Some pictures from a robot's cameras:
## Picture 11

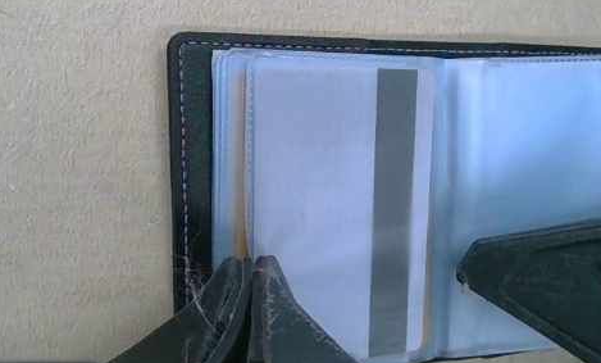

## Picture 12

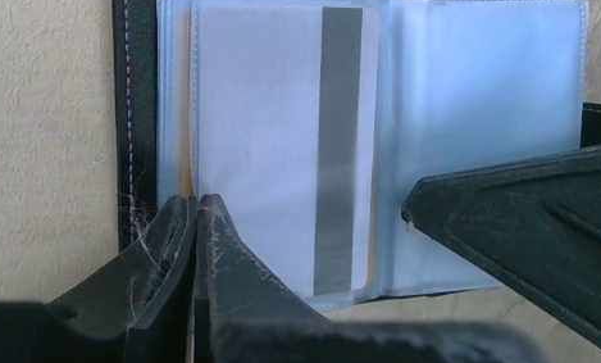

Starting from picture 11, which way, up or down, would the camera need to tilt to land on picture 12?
down
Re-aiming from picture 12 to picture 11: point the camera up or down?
up
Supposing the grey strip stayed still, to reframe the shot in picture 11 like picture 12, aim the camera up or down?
down
